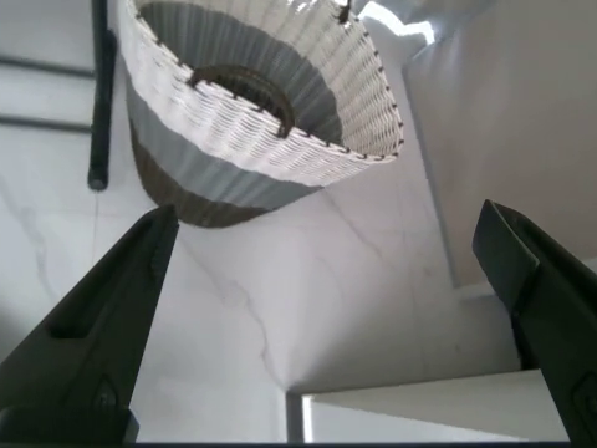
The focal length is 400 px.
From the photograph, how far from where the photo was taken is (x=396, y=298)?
43.02 inches

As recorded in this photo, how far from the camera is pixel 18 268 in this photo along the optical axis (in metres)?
0.76

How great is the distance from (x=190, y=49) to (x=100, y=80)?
0.20 meters

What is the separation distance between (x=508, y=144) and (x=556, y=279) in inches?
42.72

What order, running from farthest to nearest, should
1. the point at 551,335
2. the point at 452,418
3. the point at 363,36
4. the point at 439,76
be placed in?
the point at 439,76 > the point at 363,36 > the point at 452,418 > the point at 551,335

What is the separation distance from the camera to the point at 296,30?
761 mm

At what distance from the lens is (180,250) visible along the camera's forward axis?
35.06 inches

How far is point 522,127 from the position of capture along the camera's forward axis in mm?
1059

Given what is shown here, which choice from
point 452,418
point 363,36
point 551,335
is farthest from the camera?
point 363,36

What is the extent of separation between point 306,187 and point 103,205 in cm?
45.1

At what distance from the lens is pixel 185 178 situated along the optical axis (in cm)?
72.9

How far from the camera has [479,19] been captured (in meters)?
1.19

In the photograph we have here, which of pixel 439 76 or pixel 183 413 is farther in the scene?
pixel 439 76

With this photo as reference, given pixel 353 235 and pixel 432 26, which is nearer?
pixel 353 235

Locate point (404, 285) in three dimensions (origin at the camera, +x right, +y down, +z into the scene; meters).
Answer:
(0.298, 0.172, 1.118)

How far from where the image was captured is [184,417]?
0.80 m

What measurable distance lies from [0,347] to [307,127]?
73.0 centimetres

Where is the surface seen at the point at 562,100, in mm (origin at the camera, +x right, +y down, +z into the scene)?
(653, -306, 979)

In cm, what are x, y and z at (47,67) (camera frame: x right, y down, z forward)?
(-56.1, -35.0, 88.7)

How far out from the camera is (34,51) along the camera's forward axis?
888 millimetres

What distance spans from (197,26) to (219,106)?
340mm

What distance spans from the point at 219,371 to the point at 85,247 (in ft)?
1.25

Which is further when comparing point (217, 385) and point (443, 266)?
point (443, 266)
